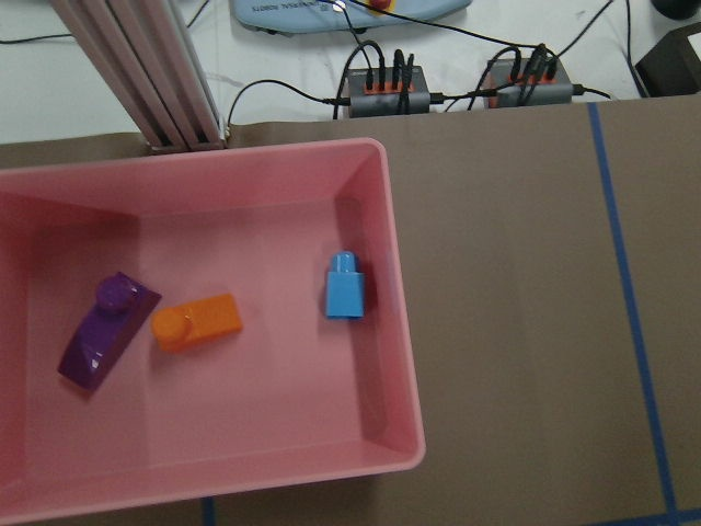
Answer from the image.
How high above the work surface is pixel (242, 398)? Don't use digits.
Zero millimetres.
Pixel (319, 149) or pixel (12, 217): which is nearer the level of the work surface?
Pixel (12, 217).
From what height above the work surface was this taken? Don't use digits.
Four hundred fifty-seven millimetres.
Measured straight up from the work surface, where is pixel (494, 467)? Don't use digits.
Zero millimetres.
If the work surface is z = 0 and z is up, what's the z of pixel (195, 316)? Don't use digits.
Thirty-nine millimetres.
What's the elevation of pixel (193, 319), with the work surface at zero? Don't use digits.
Forty-one millimetres.
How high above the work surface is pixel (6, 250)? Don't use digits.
Thirty millimetres.
